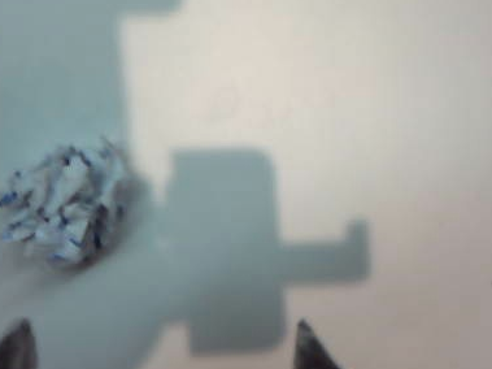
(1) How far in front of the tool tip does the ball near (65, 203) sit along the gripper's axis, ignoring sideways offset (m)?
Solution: 0.059 meters
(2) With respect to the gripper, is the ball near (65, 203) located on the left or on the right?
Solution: left
